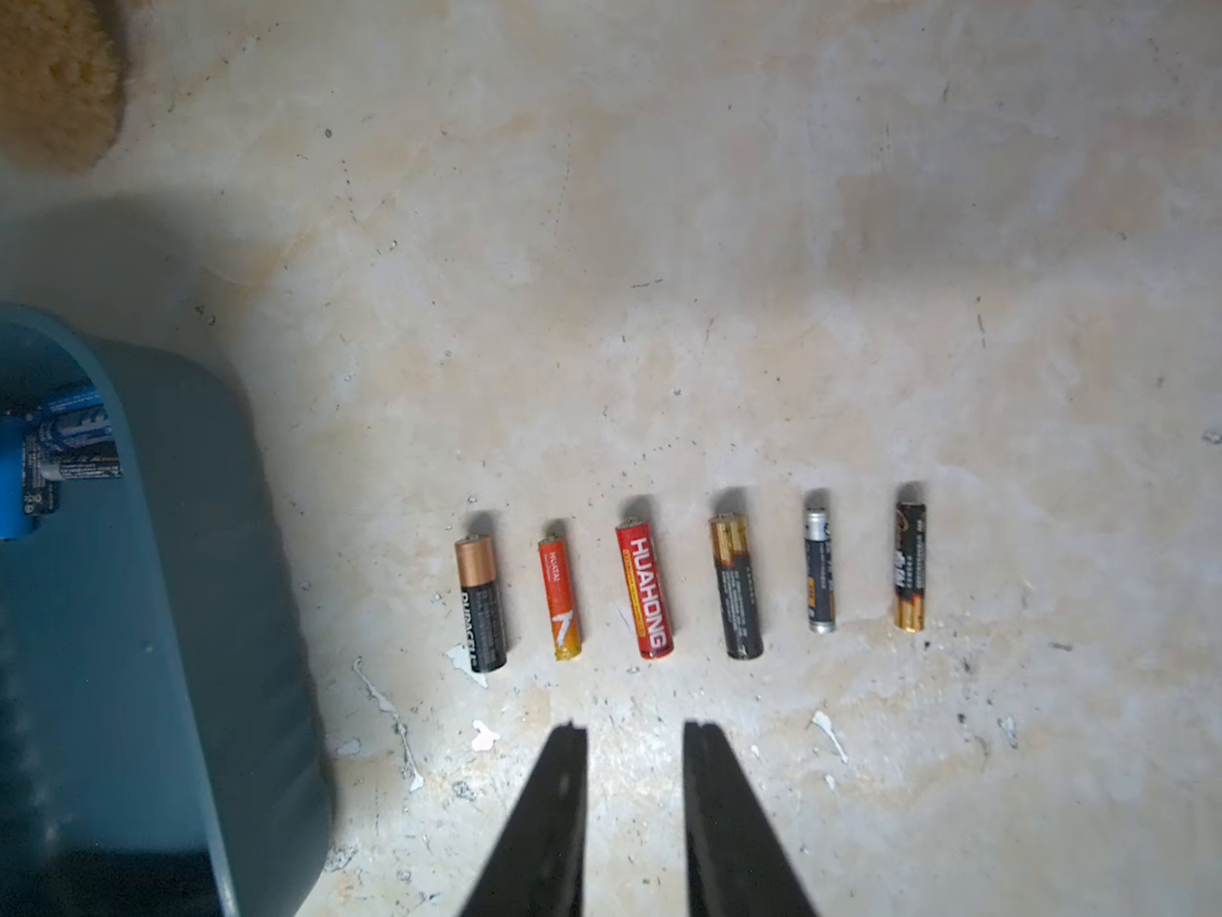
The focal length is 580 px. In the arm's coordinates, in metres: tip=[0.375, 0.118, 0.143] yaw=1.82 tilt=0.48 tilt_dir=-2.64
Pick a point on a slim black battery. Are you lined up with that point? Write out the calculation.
Slim black battery: pixel (732, 554)
Where the gripper would land: (665, 573)
Gap right in the image ~ 0.025 m
Gap up in the image ~ 0.010 m
Image right, in the arm's axes = (cos(yaw), sin(yaw)) = (cos(1.82), sin(1.82)) = (-0.247, 0.969)
Image up, in the arm's axes = (-sin(yaw), cos(yaw)) = (-0.969, -0.247)
Move = gap right * image right + gap up * image up = 0.025 * (-0.247, 0.969) + 0.010 * (-0.969, -0.247) = (-0.016, 0.022) m
New position = tip + move = (0.375, 0.118) + (-0.016, 0.022) = (0.359, 0.140) m
Distance to move = sqrt((-0.016)**2 + 0.022**2) = 0.027 m
Lined up (within 0.02 m)? 0.027 >= 0.02, so no
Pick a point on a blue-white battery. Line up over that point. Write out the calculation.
Blue-white battery: pixel (75, 429)
Where the gripper would land: (665, 573)
Gap right in the image ~ -0.244 m
Gap up in the image ~ 0.051 m
Image right, in the arm's axes = (cos(yaw), sin(yaw)) = (cos(1.82), sin(1.82)) = (-0.247, 0.969)
Image up, in the arm's axes = (-sin(yaw), cos(yaw)) = (-0.969, -0.247)
Move = gap right * image right + gap up * image up = -0.244 * (-0.247, 0.969) + 0.051 * (-0.969, -0.247) = (0.011, -0.249) m
New position = tip + move = (0.375, 0.118) + (0.011, -0.249) = (0.386, -0.131) m
Distance to move = sqrt(0.011**2 + (-0.249)**2) = 0.249 m
Already lined up (within 0.02 m)? 0.249 >= 0.02, so no
